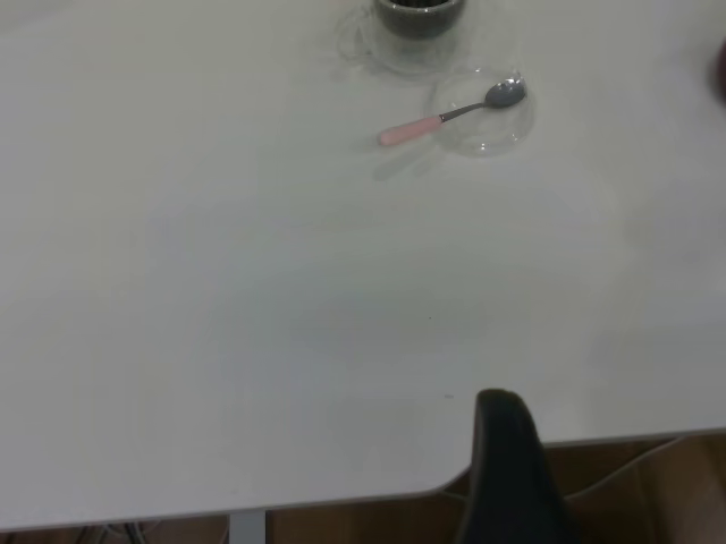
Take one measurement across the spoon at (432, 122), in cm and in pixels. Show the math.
Physical size ≈ 12.9 cm
Endpoints: (381, 143), (524, 86)
Apparent size = √((524 − 381)² + (143 − 86)²) = 154 px
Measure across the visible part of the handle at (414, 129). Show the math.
Physical size ≈ 5.5 cm
Endpoints: (379, 141), (441, 120)
Apparent size = √((441 − 379)² + (141 − 120)²) = 65 px
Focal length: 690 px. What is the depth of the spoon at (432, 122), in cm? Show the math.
Distance from the camera = focal length × physical size ÷ apparent size = 690 × 12.9 ÷ 154 = 57.8 cm
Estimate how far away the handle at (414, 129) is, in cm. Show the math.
Distance from the camera = focal length × physical size ÷ apparent size = 690 × 5.5 ÷ 65 = 58.4 cm
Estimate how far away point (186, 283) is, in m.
0.52
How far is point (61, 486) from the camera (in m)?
0.46
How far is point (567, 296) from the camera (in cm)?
50.1
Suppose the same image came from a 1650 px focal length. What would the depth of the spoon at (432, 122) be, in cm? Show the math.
Distance from the camera = focal length × physical size ÷ apparent size = 1650 × 12.9 ÷ 154 = 138.2 cm
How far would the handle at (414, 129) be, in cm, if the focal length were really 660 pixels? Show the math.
Distance from the camera = focal length × physical size ÷ apparent size = 660 × 5.5 ÷ 65 = 55.8 cm
